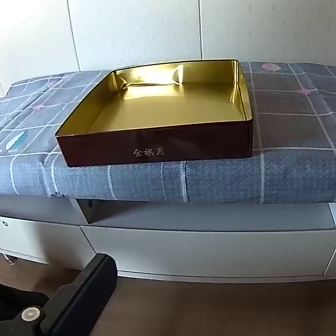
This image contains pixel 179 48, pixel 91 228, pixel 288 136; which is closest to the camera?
pixel 288 136

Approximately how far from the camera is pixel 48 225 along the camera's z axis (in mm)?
550

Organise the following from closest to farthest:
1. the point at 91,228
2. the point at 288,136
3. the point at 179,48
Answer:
the point at 288,136 → the point at 91,228 → the point at 179,48

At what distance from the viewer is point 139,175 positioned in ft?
1.24

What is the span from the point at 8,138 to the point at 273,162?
1.800 ft

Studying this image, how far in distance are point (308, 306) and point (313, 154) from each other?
440mm

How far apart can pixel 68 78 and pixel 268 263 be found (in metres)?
0.75

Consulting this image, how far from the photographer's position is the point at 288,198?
1.120 feet

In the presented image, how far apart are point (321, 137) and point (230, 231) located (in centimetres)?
22.0

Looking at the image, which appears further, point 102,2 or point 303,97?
point 102,2

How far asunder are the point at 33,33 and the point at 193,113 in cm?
70.8

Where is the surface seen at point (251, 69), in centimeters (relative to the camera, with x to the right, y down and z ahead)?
(19.8, -24.7, 62.7)

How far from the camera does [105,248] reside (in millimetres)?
552

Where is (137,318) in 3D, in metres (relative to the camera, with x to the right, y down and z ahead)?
(-0.094, 0.372, 0.616)

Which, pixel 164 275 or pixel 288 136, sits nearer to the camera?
pixel 288 136

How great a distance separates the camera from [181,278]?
0.57 meters

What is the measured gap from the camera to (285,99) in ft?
1.54

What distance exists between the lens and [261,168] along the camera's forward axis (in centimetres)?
33.7

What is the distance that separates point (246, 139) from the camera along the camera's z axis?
330 mm

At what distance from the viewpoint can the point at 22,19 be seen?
0.76m

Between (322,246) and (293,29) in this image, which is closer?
(322,246)

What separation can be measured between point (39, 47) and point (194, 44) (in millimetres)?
539

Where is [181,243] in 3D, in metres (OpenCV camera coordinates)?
(0.021, 0.138, 0.492)
